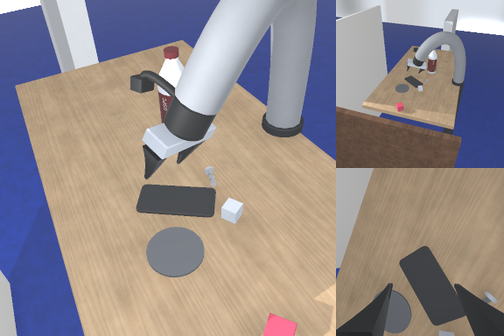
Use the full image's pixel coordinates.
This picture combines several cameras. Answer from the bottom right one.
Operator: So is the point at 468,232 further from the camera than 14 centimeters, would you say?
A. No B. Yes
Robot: B.
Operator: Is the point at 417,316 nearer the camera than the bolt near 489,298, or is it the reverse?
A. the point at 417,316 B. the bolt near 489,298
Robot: B.
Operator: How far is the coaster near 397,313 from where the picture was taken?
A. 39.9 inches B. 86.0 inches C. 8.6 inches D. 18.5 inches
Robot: C.
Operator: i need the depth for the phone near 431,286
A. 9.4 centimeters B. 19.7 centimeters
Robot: B.
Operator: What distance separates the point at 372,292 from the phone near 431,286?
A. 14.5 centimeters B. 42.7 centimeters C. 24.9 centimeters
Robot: A.
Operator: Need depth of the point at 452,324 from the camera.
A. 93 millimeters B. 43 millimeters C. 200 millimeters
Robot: C.
